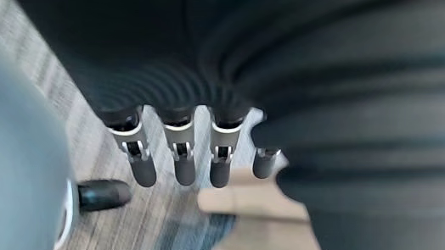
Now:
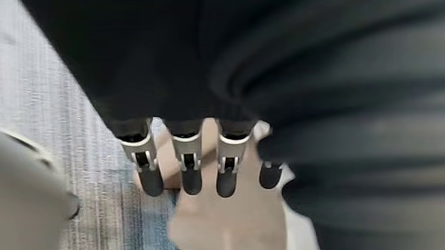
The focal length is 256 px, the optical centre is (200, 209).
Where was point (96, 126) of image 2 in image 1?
hidden
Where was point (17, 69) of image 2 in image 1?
hidden
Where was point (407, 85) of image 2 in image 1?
on the gripper
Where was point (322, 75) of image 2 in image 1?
on the gripper
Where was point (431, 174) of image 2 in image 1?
on the gripper
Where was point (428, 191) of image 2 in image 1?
on the gripper
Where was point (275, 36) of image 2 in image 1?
on the gripper
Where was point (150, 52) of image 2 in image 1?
on the gripper
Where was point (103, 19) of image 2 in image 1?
on the gripper
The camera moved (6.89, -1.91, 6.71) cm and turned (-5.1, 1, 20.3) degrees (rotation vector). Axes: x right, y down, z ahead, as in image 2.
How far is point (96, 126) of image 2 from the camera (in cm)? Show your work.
In image 1: hidden, so can't triangulate
Estimated depth ≈ 50.2 cm
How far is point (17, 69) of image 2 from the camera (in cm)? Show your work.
In image 1: hidden, so can't triangulate
Estimated depth ≈ 46.2 cm
